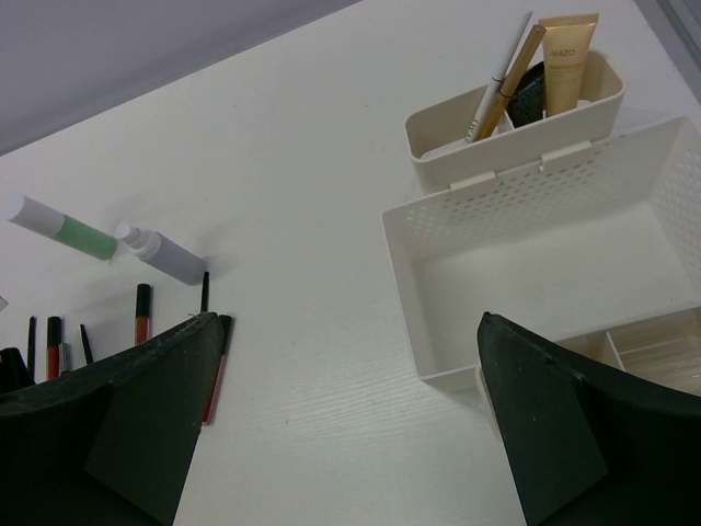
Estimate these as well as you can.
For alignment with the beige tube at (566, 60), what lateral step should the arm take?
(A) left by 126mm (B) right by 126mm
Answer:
B
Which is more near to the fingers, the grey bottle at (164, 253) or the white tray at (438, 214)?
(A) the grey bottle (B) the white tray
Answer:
B
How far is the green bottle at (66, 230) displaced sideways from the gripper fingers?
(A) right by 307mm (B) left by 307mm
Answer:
B
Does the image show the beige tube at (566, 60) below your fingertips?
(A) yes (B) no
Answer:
B
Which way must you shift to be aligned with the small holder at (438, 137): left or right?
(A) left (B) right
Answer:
B
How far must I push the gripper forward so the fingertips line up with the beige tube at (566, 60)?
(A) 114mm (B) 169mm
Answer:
B
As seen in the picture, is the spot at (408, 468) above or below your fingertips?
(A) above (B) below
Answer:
B
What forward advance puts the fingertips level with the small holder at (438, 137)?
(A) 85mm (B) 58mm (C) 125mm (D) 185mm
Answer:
D
